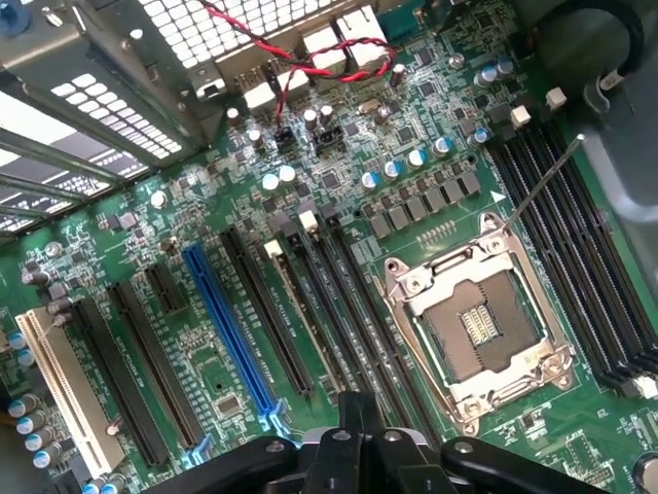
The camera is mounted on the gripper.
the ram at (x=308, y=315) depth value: 21 cm
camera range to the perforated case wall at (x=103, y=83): 12 cm
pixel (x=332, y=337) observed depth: 21 cm
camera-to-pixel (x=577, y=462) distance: 21 cm
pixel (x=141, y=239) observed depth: 21 cm
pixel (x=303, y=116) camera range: 21 cm
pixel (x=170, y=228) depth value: 21 cm
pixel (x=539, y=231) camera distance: 21 cm
